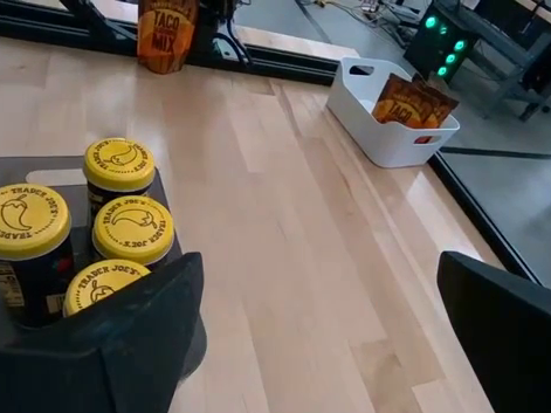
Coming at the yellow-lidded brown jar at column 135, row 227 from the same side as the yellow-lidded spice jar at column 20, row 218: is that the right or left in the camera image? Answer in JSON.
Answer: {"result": "left"}
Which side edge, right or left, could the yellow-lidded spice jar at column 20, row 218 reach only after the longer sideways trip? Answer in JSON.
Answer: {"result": "right"}
